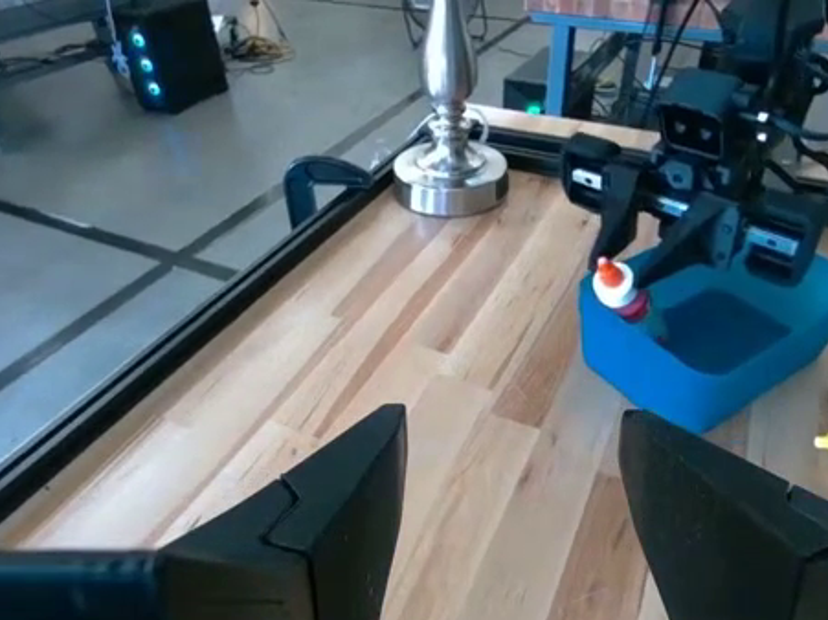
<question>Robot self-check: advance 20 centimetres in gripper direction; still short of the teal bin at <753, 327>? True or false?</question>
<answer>true</answer>
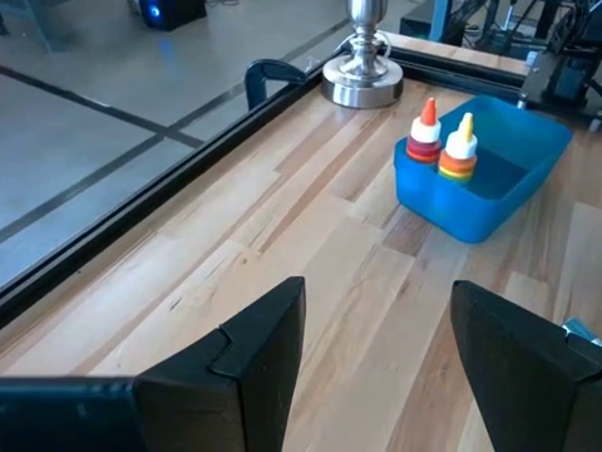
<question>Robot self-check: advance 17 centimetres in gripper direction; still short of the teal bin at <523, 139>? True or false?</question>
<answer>true</answer>
